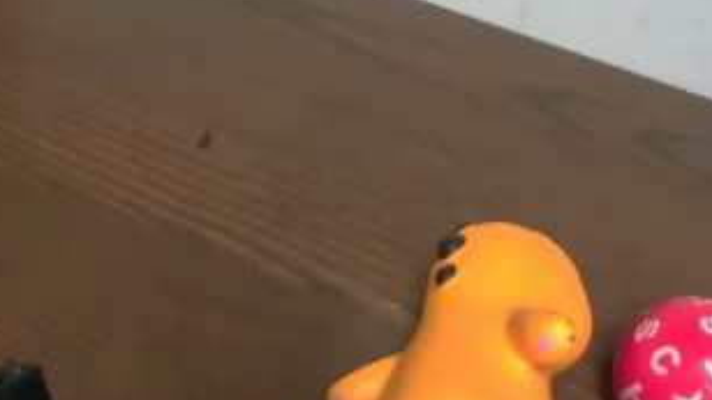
Report the depth value at point [303, 160]. Use inches. Answer: ~16.4 in
Which of point [414, 186] and point [230, 260] is at the front, depth-wise? Answer: Point [230, 260]
What's the distance from my viewpoint to point [276, 241], in inches? Answer: ~14.3 in
